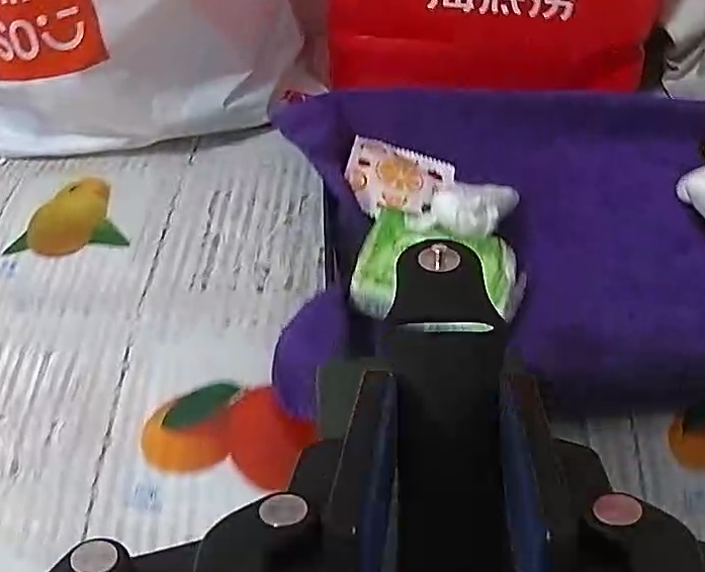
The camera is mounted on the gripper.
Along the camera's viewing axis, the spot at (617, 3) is 35 cm out.
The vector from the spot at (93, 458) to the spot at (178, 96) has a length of 21 cm.
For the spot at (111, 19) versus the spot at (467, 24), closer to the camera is the spot at (111, 19).
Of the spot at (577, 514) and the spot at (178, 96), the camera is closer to the spot at (577, 514).
